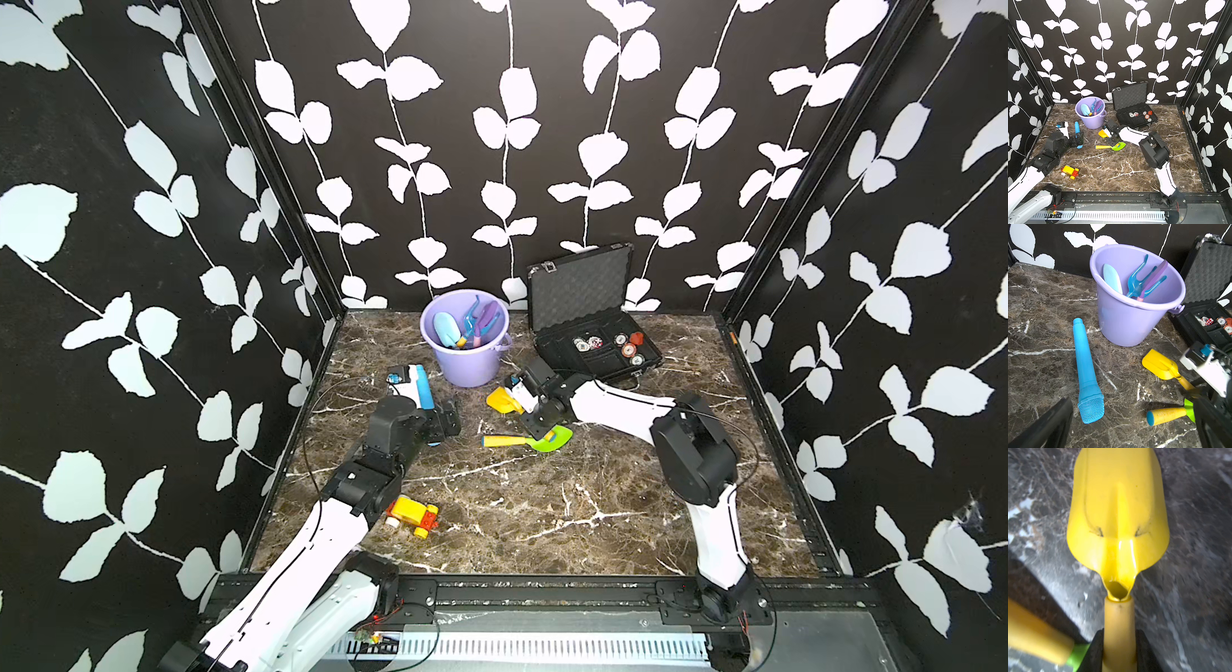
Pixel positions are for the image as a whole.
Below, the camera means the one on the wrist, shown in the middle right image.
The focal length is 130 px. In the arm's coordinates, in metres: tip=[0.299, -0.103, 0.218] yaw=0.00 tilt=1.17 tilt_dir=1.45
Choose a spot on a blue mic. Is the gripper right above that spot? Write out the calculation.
Blue mic: pixel (1086, 363)
Spot straight below the gripper: (1104, 426)
Error right in the image ≈ -0.057 m
Error up in the image ≈ 0.102 m
Image right, in the arm's axes = (cos(yaw), sin(yaw)) = (cos(0.00), sin(0.00)) = (1.000, 0.000)
Image up, in the arm's axes = (-sin(yaw), cos(yaw)) = (0.000, 1.000)
Move = error right · image right + error up · image up = -0.057 · (1.000, 0.000) + 0.102 · (0.000, 1.000) = (-0.057, 0.102) m
Goal = tip + move = (0.299, -0.103) + (-0.057, 0.102) = (0.242, -0.001) m
Distance to move = √((-0.057)² + 0.102²) = 0.117 m
Lined up (within 0.02 m)? 0.117 ≥ 0.02, so no
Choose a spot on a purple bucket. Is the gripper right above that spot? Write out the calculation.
Purple bucket: pixel (1120, 321)
Spot straight below the gripper: (1104, 426)
Error right in the image ≈ 0.001 m
Error up in the image ≈ 0.164 m
Image right, in the arm's axes = (cos(yaw), sin(yaw)) = (cos(0.00), sin(0.00)) = (1.000, 0.000)
Image up, in the arm's axes = (-sin(yaw), cos(yaw)) = (0.000, 1.000)
Move = error right · image right + error up · image up = 0.001 · (1.000, 0.000) + 0.164 · (0.000, 1.000) = (0.001, 0.164) m
Goal = tip + move = (0.299, -0.103) + (0.001, 0.164) = (0.300, 0.061) m
Distance to move = √(0.001² + 0.164²) = 0.164 m
Lined up (within 0.02 m)? 0.164 ≥ 0.02, so no
